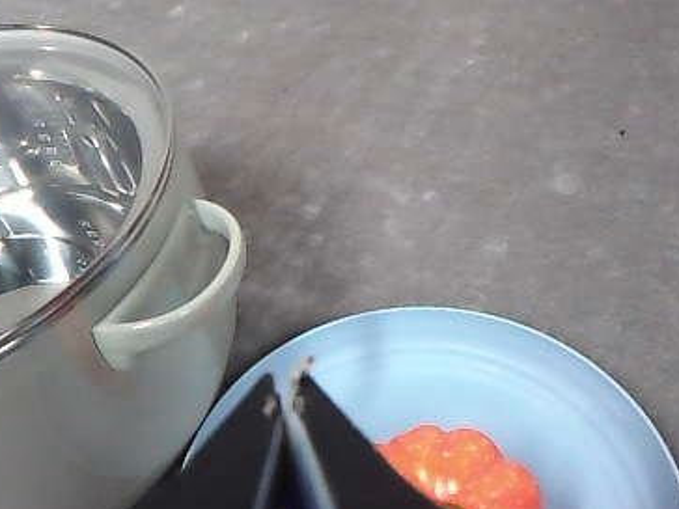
Give the 3D distance separating point (332,366) and point (553,232). Use centimetres. Answer: 14.7
which of point (211,82) and point (308,220) does the camera see from farther away Answer: point (211,82)
Is point (142,84) further back in the scene than point (553,232)? Answer: No
How far would I have to move to get from point (308,220) to point (13,237) in a straight line (centimetres)? Answer: 16.5
Point (142,84) to point (476,260), how far (centimetres)? Answer: 19.9
Camera-to-point (476,260) range (centimetres)? Answer: 45.5
